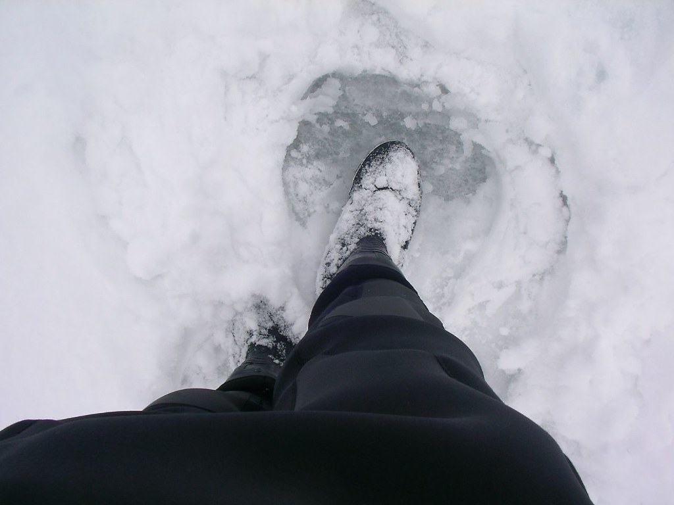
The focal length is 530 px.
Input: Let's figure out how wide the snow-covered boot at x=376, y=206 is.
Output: 128 mm
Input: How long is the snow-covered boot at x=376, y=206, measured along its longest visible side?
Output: 296 mm
